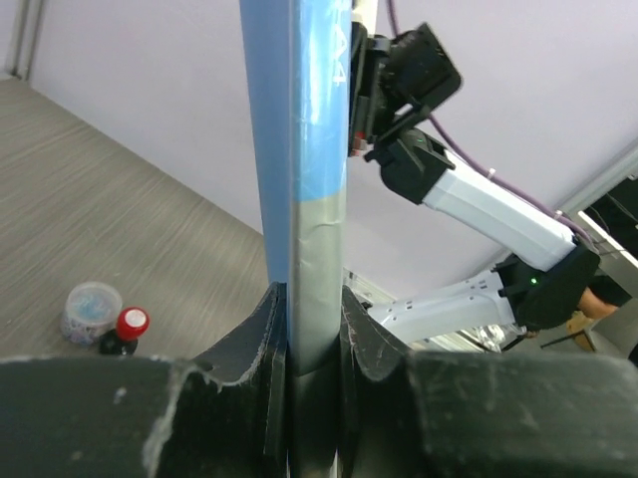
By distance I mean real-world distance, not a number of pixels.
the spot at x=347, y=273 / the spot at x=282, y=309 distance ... 0.82 metres.
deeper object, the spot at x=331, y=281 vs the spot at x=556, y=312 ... The spot at x=556, y=312.
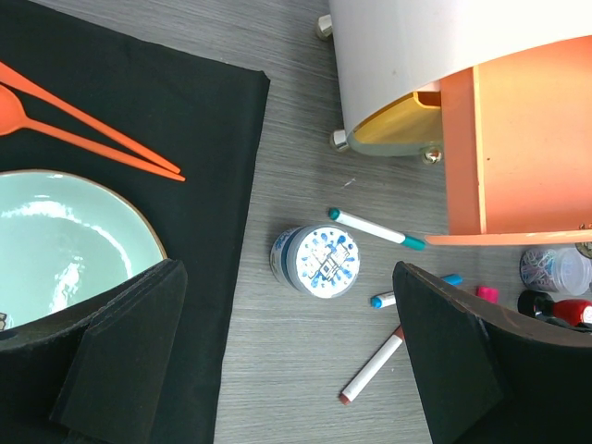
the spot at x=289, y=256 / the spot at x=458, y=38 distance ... 0.20 metres.
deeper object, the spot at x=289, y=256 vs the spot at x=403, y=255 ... The spot at x=403, y=255.
